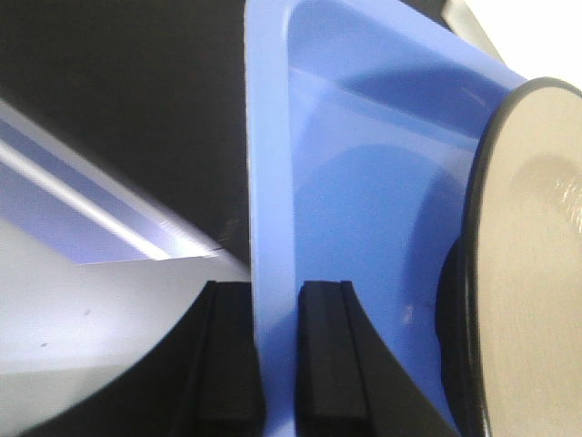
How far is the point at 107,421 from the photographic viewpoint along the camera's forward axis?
0.060 m

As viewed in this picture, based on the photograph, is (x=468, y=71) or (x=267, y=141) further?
(x=468, y=71)

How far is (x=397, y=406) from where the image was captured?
0.223 feet

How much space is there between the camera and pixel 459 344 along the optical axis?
129 mm

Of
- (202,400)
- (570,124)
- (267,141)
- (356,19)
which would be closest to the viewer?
(202,400)

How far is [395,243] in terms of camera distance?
196 mm

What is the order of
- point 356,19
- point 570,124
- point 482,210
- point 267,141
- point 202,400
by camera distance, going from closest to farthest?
point 202,400, point 267,141, point 482,210, point 356,19, point 570,124

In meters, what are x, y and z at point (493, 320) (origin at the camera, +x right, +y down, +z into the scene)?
(0.077, 0.043, 0.164)

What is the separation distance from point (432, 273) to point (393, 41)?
0.103 metres

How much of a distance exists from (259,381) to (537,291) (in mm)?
164

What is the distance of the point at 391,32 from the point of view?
0.574 feet

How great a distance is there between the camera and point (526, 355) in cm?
17.9

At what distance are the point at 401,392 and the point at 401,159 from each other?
15.4cm

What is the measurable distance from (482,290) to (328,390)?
8.5 centimetres

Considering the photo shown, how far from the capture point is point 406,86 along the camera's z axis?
0.672 ft

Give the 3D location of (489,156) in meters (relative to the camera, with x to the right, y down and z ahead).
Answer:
(0.069, -0.015, 0.149)

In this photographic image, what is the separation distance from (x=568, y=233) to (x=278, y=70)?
0.190m

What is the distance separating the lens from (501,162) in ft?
0.528

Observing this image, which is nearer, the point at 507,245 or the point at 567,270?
the point at 507,245

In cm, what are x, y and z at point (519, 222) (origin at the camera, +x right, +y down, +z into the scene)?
(10.6, 0.9, 20.0)

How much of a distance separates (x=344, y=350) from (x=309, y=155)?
108 mm

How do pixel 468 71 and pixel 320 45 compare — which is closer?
pixel 320 45

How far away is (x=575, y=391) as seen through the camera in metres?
0.195
